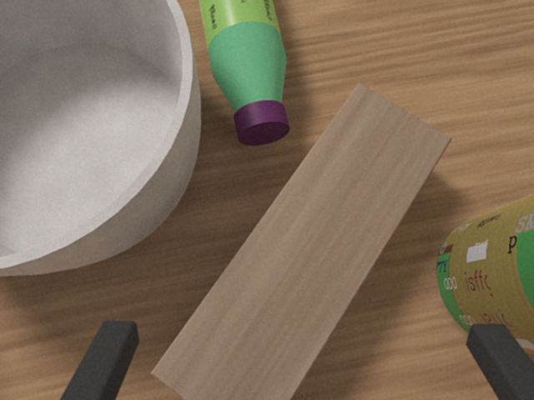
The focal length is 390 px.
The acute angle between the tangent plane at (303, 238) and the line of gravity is 90 deg.
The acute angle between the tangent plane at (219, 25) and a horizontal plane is 38 deg.
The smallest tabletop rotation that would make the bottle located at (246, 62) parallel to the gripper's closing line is 78 deg.
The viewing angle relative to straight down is 15 deg.
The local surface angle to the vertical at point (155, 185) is 1 deg.
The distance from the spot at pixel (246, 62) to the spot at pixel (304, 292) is 123 millimeters.
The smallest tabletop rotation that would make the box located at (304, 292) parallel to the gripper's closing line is 56 deg.
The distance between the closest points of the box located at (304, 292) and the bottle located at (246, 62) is 18 millimeters.
